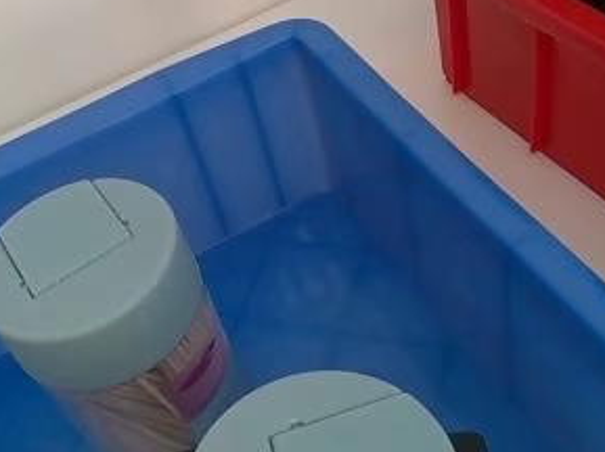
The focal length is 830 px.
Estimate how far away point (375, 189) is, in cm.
25.1
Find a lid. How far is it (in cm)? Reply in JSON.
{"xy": [88, 281], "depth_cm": 18.1}
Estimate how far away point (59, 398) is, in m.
0.195
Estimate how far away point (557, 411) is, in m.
0.203
